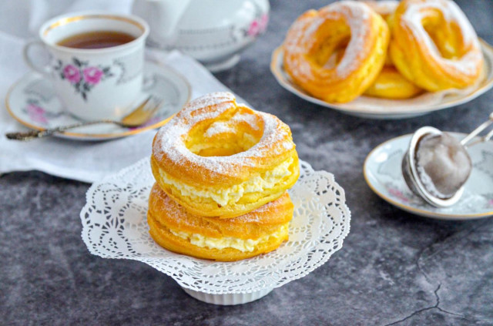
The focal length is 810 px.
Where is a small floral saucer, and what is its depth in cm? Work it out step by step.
Pixel: (53, 113)
Edges: (8, 110), (189, 96)
Apparent size = √((189 - 8)² + (110 - 96)²) = 182 px
True size ≈ 14.5 cm
Depth = focal length × true size / apparent size = 810 × 14.5 / 182 = 64.5 cm
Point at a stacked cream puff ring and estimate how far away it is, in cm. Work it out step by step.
Pixel: (221, 180)
Edges: (210, 257), (232, 94)
Apparent size = √((232 - 210)² + (257 - 94)²) = 164 px
True size ≈ 9.8 cm
Depth = focal length × true size / apparent size = 810 × 9.8 / 164 = 48.4 cm
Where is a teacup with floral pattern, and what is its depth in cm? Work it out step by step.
Pixel: (93, 67)
Edges: (41, 27), (138, 96)
Apparent size = √((138 - 41)² + (96 - 27)²) = 119 px
True size ≈ 9.2 cm
Depth = focal length × true size / apparent size = 810 × 9.2 / 119 = 62.6 cm
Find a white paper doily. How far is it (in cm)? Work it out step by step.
Pixel: (205, 276)
Edges: (82, 227), (341, 239)
Apparent size = √((341 - 82)² + (239 - 227)²) = 259 px
True size ≈ 15.7 cm
Depth = focal length × true size / apparent size = 810 × 15.7 / 259 = 49.1 cm
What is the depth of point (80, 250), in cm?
52.4
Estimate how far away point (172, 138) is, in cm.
48.8
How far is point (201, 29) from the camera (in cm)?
68.8
